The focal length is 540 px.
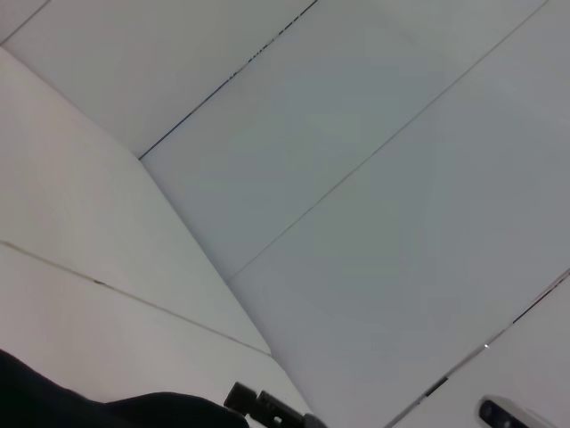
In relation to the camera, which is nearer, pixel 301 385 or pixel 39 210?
pixel 39 210

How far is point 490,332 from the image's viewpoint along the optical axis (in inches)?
31.50

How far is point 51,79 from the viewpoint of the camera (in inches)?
37.08

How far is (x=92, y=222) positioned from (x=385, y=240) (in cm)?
48.6

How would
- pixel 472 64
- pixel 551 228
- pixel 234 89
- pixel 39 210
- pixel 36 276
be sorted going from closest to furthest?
pixel 36 276 → pixel 39 210 → pixel 551 228 → pixel 472 64 → pixel 234 89

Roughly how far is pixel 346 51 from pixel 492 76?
282mm

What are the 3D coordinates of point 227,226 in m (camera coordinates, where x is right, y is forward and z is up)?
(-0.097, 1.029, -0.018)

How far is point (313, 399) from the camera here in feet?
2.808

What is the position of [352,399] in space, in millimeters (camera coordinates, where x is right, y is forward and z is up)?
(112, 835, -279)

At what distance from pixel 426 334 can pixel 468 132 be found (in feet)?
1.150

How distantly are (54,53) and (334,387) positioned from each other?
2.339ft

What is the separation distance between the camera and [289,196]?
1.005 m

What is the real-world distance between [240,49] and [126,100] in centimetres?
25.9

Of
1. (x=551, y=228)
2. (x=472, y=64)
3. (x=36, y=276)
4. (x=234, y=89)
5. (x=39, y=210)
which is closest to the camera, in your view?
(x=36, y=276)

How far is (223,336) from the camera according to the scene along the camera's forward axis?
73.7cm

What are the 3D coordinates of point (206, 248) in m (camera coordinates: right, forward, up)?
(-0.138, 1.027, -0.058)

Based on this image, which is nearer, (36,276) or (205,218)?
(36,276)

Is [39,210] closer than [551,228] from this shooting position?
Yes

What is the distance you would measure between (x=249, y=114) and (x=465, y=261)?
515 mm

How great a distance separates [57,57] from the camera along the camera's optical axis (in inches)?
36.28

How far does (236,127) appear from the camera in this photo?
43.58 inches

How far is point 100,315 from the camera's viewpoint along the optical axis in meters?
0.465

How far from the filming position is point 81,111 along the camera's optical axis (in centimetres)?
101.1
